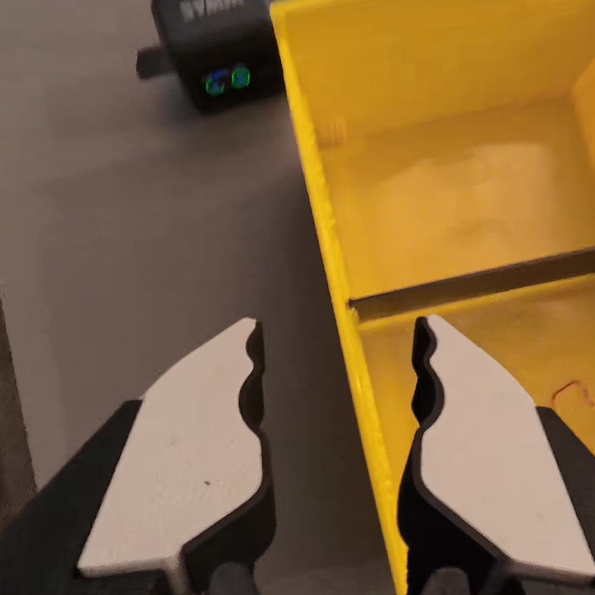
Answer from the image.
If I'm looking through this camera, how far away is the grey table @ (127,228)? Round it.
33 cm

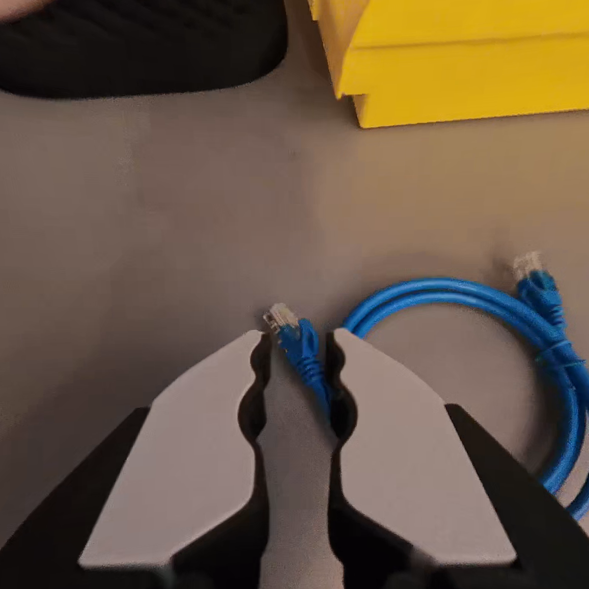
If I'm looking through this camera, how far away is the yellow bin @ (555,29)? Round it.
21 cm

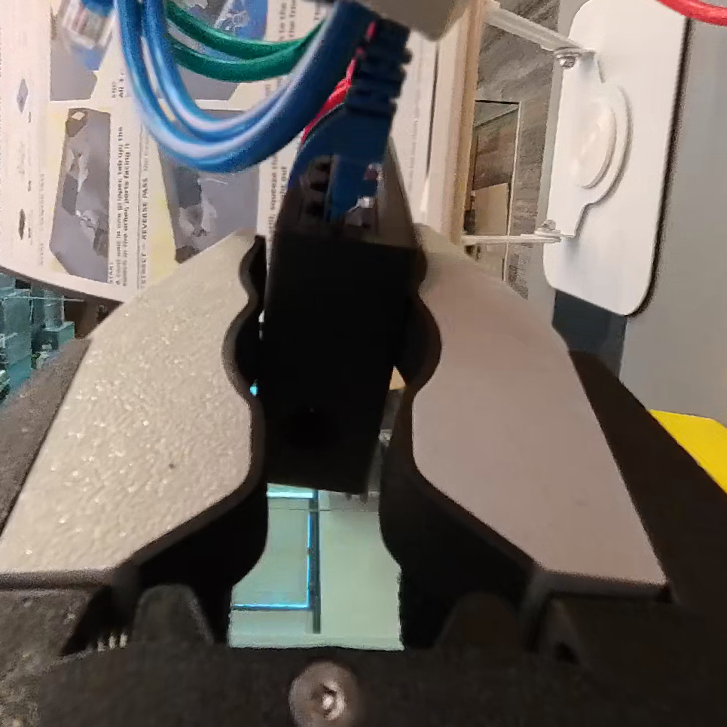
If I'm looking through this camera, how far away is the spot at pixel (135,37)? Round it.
13 cm

